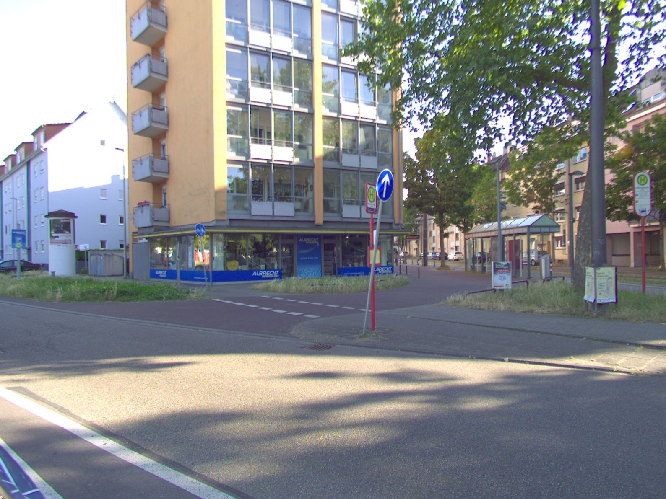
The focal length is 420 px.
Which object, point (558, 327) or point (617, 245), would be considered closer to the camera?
point (558, 327)

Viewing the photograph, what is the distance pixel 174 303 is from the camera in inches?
563

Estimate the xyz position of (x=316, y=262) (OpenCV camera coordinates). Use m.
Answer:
(-0.91, 0.71, 23.45)

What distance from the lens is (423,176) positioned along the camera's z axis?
1283 inches

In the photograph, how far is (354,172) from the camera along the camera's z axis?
75.9ft

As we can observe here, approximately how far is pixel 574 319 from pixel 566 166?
34234 mm

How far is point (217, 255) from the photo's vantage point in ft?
69.0

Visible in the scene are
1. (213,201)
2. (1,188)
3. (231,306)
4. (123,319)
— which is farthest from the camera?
(1,188)

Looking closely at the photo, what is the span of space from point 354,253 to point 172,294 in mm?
15408

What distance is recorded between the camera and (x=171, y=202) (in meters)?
23.8

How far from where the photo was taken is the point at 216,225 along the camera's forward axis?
19710 millimetres

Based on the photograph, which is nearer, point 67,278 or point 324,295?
point 324,295

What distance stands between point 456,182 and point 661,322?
73.8 ft

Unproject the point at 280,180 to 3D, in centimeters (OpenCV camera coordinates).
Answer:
(-284, -363, 2269)

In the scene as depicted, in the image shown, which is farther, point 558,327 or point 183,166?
point 183,166

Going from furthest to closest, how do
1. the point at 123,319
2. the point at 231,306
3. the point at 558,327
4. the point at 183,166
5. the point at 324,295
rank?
the point at 183,166, the point at 324,295, the point at 231,306, the point at 123,319, the point at 558,327

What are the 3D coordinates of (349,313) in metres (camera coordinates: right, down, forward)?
(0.48, 1.74, 11.72)

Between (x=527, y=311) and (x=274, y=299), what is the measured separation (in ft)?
26.9

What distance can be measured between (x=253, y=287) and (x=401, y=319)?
10.1m

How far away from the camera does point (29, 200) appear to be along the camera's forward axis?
4892 cm

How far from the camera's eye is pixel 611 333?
8.04 meters

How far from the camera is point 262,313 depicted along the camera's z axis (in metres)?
11.9

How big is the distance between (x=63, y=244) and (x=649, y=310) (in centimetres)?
2752
